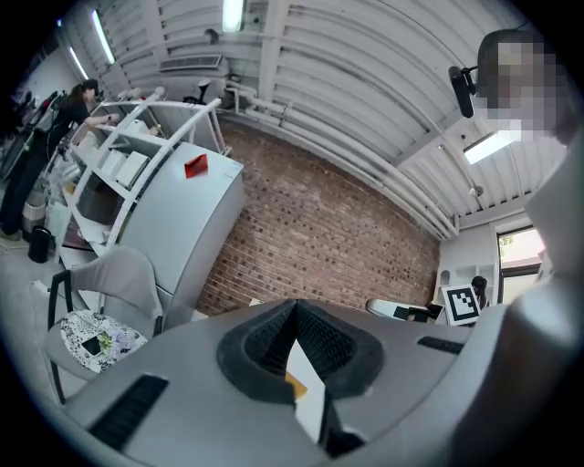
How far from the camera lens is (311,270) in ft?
4.621

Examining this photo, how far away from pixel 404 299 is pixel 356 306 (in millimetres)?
949

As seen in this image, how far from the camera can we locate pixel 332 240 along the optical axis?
5.037ft

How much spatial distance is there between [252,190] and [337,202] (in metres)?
1.027

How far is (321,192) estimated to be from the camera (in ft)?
5.392

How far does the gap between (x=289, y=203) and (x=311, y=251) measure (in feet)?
1.891

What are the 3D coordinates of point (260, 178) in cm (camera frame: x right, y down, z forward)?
(-39.6, -61.6, 150.7)

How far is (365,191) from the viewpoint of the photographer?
5.992ft

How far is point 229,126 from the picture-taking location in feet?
5.218

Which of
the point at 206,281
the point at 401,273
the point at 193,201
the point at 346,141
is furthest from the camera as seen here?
the point at 401,273

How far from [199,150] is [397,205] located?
2635 mm

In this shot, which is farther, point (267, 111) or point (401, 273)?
point (401, 273)

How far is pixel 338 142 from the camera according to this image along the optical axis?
147.5 cm

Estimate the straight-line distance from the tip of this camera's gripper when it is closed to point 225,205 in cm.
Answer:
91.0

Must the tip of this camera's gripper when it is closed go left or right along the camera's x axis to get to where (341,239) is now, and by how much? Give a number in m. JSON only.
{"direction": "right", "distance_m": 0.542}

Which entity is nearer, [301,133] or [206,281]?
[206,281]

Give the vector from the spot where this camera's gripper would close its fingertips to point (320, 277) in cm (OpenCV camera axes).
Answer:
(26.8, 44.1, 130.2)

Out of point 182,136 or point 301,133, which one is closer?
point 182,136

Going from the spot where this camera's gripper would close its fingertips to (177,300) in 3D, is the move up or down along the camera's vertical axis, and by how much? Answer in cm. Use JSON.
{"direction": "down", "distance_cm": 36.9}

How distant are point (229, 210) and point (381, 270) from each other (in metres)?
1.886

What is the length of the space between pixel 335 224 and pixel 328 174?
27.43 inches

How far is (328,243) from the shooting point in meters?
1.518

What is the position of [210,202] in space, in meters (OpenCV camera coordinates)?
(-0.486, -0.170, 0.711)

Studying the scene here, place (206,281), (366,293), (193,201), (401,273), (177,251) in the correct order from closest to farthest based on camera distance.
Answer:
(177,251), (193,201), (206,281), (366,293), (401,273)

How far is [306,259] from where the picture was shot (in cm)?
142.1

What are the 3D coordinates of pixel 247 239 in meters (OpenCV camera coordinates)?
(-0.471, 0.080, 1.334)

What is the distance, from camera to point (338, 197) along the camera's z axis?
66.42 inches
